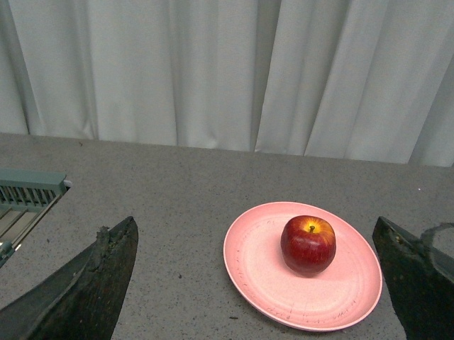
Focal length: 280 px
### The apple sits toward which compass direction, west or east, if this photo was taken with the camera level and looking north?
east

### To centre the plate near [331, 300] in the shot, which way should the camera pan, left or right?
right

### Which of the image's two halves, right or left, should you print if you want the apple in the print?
right

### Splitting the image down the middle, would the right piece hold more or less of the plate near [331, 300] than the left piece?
more

